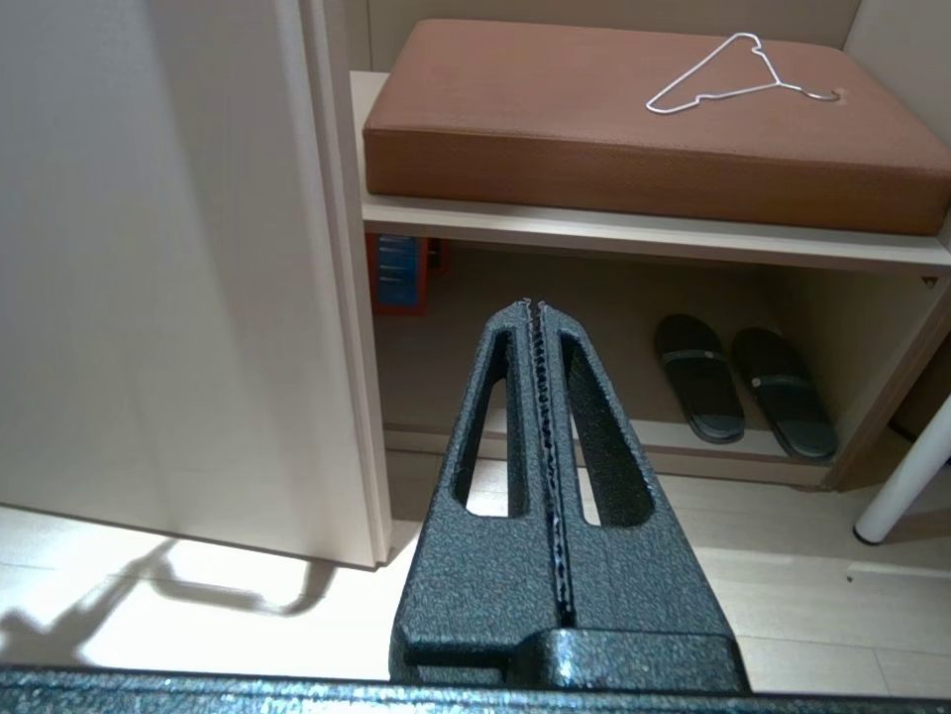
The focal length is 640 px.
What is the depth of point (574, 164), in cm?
73.5
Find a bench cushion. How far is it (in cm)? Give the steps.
Position in the image: (624, 130)
Edge pixels: (377, 102), (945, 146)
Size in the image = sqrt((945 - 377)^2 + (146 - 102)^2) = 570 px
Real size: about 65.4 cm
Depth = focal length * real size / size in the image = 640 * 65.4 / 570 = 73.4 cm
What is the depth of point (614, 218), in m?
0.76
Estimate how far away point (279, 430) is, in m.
0.72
